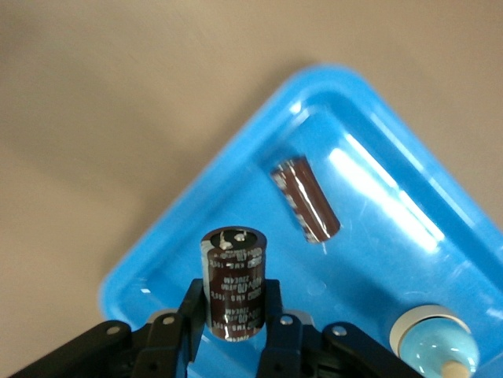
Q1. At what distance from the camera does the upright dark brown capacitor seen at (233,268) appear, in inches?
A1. 5.0 in.

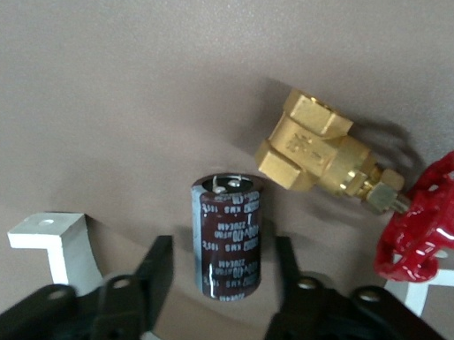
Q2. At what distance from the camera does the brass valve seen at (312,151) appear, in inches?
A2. 5.0 in.

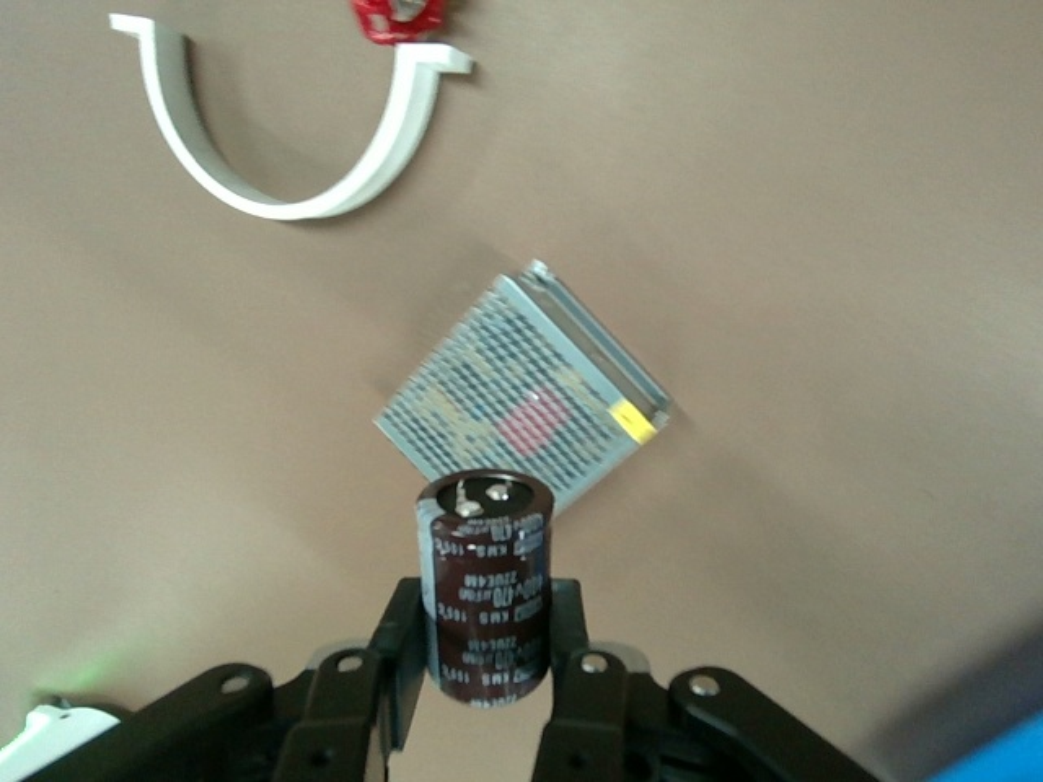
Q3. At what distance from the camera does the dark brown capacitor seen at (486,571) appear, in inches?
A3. 5.1 in.

